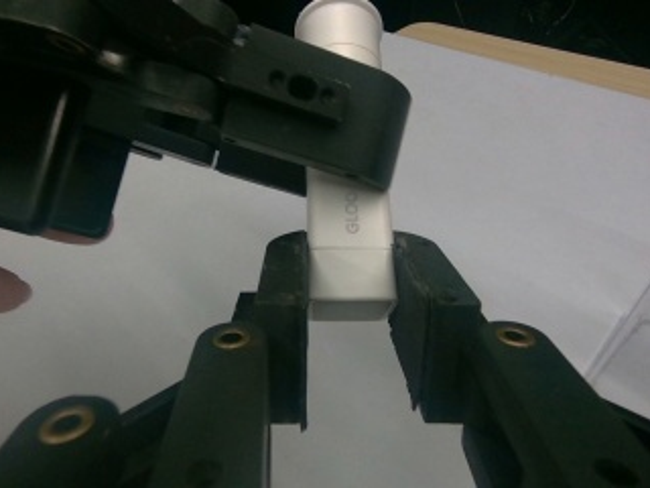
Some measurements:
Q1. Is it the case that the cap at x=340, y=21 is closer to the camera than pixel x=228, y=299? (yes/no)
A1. yes

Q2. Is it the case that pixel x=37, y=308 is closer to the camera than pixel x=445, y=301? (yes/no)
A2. no

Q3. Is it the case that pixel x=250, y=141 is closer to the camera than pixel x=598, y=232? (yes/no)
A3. yes

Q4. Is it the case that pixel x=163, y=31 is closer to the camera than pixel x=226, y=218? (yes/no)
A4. yes

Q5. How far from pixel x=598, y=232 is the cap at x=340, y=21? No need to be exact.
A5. 20 centimetres

